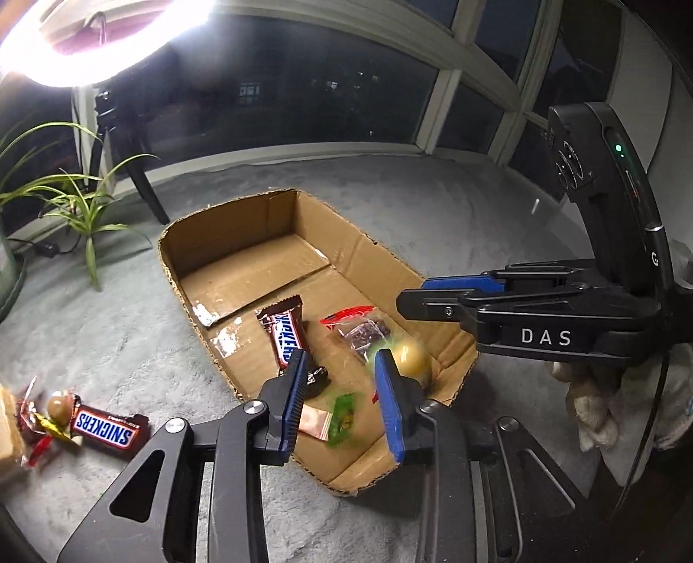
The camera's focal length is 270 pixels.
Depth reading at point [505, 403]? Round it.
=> 22 cm
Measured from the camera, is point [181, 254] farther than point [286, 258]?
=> no
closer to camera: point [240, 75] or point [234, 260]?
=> point [234, 260]
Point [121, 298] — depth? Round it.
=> 21 cm
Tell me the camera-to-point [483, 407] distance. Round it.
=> 21 cm
